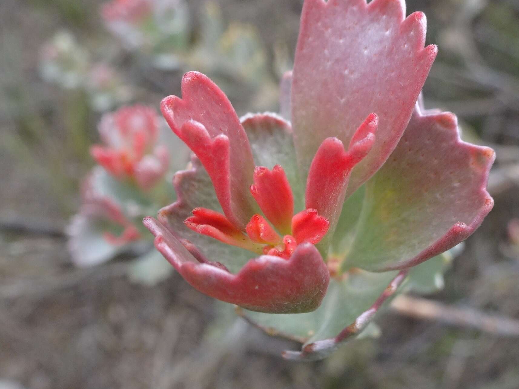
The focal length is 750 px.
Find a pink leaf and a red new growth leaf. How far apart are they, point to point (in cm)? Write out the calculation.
Pink leaf: at (356, 72), depth ≈ 15.4 cm
Red new growth leaf: at (253, 277), depth ≈ 13.2 cm
Offset in the image plane ≈ 4.5 cm
Depth offset = 15.4 - 13.2 = 2.2 cm
Distance = √(offset in the image plane² + depth offset²) = √(4.5² + 2.2²) = 5.0 cm
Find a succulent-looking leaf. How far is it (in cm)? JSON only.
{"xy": [348, 308], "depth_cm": 16.3}
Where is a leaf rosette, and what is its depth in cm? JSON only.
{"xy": [324, 179], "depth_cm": 14.3}
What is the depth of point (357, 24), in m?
0.155
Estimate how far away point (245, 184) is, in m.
0.156
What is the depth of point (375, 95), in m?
0.150
